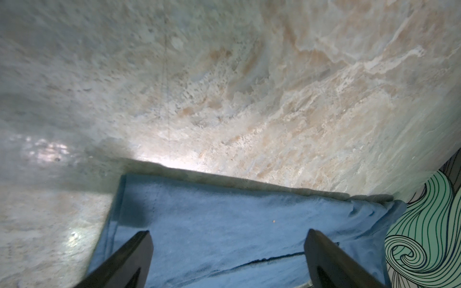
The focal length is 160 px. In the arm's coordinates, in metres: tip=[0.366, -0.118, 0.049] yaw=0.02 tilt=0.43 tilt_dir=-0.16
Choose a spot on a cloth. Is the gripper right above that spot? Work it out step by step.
Cloth: pixel (216, 228)
Spot straight below the gripper: (209, 194)
Error right in the image ≈ 0.005 m
Error up in the image ≈ -0.046 m
Image right, in the arm's axes = (cos(yaw), sin(yaw)) = (cos(0.02), sin(0.02)) = (1.000, 0.020)
Image up, in the arm's axes = (-sin(yaw), cos(yaw)) = (-0.020, 1.000)
Move = error right * image right + error up * image up = 0.005 * (1.000, 0.020) + (-0.046) * (-0.020, 1.000) = (0.006, -0.046) m
Goal = tip + move = (0.366, -0.118) + (0.006, -0.046) = (0.372, -0.164) m
Distance to move = sqrt(0.006^2 + (-0.046)^2) = 0.046 m
Lined up (within 0.02 m)? 0.046 >= 0.02, so no
